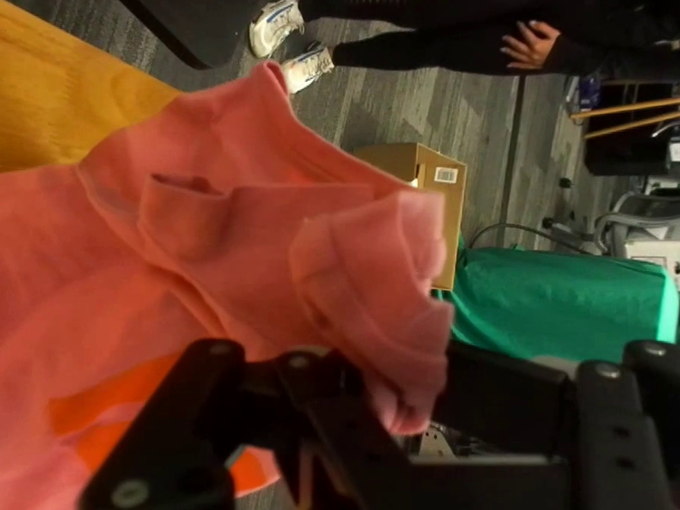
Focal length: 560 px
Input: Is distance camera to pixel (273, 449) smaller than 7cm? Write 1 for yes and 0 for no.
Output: 0
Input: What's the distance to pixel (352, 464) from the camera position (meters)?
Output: Somewhere near 0.086m.
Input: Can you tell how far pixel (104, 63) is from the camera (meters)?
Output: Looks like 0.305m.
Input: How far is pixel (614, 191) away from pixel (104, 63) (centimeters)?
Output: roughly 448.0cm
